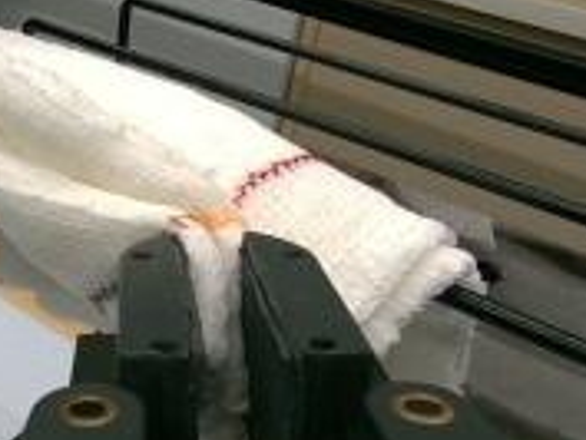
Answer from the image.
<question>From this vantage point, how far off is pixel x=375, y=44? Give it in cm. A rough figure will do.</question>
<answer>Close to 140 cm.</answer>
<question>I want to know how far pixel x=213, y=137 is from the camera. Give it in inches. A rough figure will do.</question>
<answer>I'd estimate 5 in.</answer>
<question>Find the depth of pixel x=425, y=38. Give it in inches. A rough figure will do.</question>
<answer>About 40 in from the camera.</answer>
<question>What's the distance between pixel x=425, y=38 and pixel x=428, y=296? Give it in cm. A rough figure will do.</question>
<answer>Looks like 95 cm.</answer>
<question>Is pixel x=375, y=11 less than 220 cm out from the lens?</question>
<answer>Yes.</answer>
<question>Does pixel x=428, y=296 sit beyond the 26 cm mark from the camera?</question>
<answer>No.</answer>
